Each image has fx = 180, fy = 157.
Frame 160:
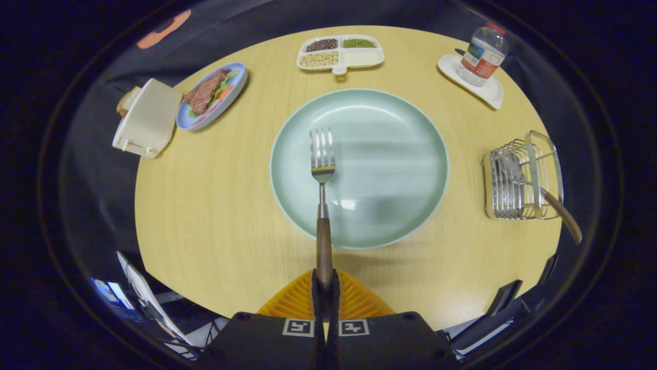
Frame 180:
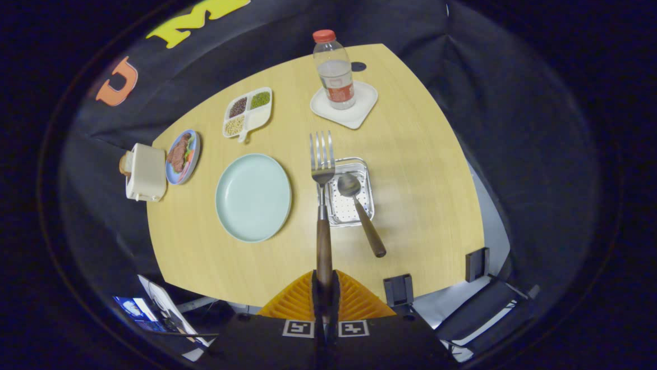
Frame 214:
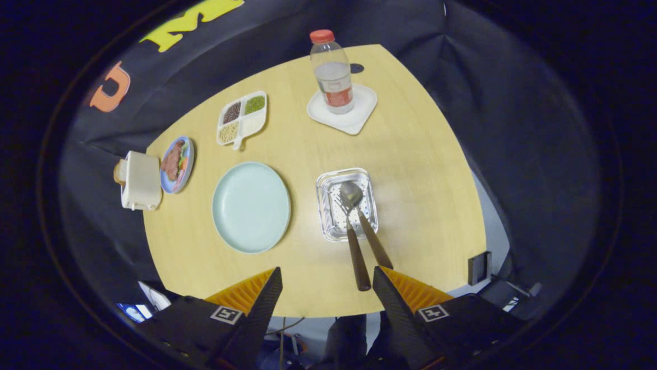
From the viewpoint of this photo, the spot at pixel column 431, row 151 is 31 centimeters away.
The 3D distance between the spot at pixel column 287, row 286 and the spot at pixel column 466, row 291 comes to 104 centimeters.
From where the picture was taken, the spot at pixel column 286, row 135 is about 39 centimeters away.
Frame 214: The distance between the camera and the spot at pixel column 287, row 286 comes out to 31 centimeters.
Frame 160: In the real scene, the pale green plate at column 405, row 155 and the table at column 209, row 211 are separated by 29 centimeters, point to point.
